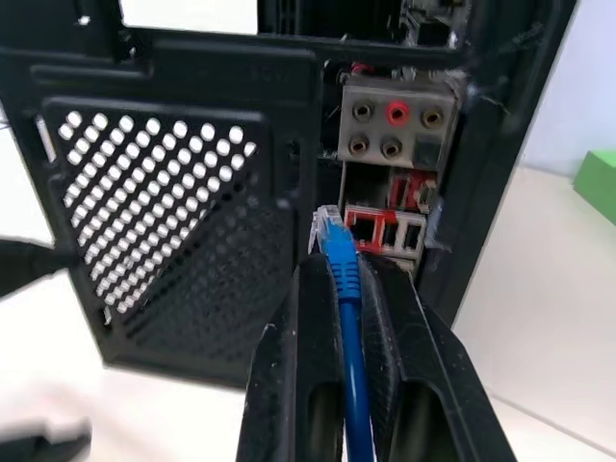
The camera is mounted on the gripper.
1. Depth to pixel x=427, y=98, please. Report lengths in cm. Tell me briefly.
From the viewpoint of this photo, pixel x=427, y=98 is 12.2 cm away.
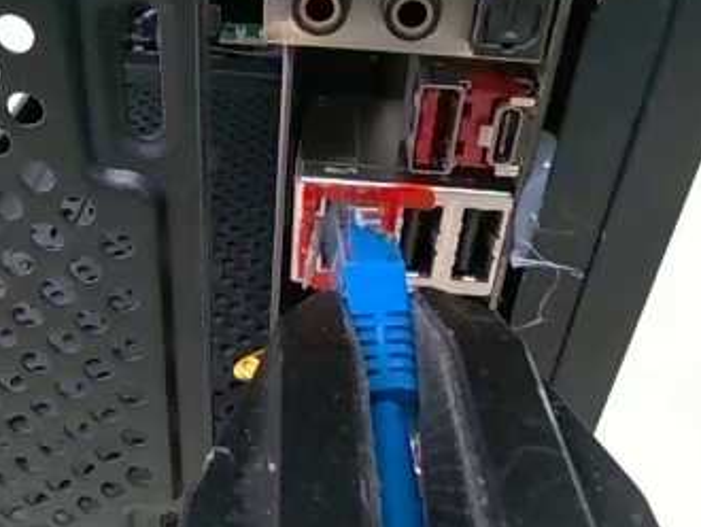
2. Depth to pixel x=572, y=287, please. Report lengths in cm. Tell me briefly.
From the viewpoint of this photo, pixel x=572, y=287 is 13.2 cm away.
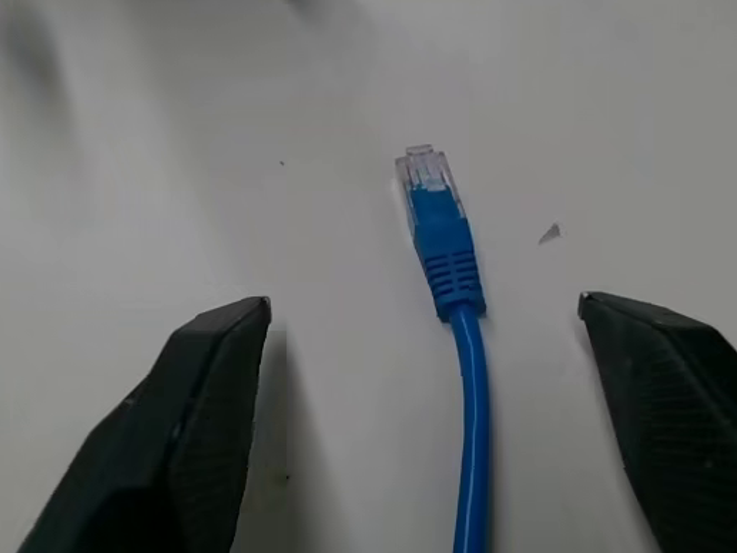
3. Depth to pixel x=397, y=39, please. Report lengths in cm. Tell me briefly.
From the viewpoint of this photo, pixel x=397, y=39 is 16.4 cm away.
